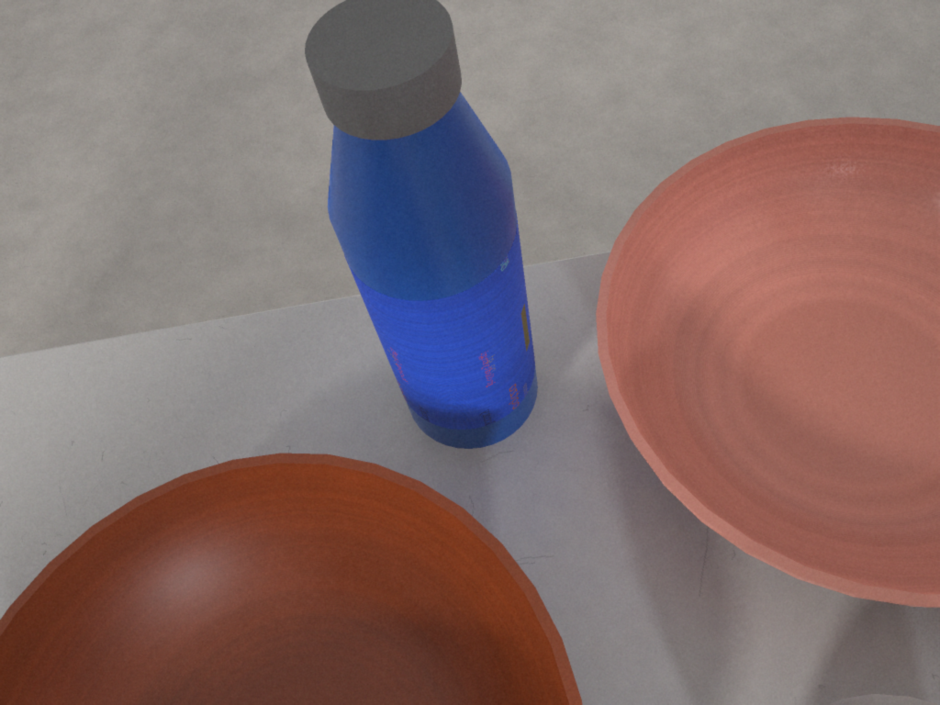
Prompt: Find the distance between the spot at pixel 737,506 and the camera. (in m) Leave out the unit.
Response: 0.243

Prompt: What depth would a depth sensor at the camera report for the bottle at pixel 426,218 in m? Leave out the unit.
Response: 0.186

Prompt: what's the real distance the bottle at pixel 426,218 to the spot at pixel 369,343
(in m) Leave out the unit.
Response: 0.127

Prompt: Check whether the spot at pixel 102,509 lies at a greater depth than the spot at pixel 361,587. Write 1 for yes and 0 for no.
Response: 1

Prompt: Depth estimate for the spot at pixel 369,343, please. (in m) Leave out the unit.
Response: 0.307

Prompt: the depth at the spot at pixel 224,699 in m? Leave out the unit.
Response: 0.245

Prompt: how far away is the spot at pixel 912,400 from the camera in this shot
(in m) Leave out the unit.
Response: 0.265

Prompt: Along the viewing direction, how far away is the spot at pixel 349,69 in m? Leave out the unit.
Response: 0.164

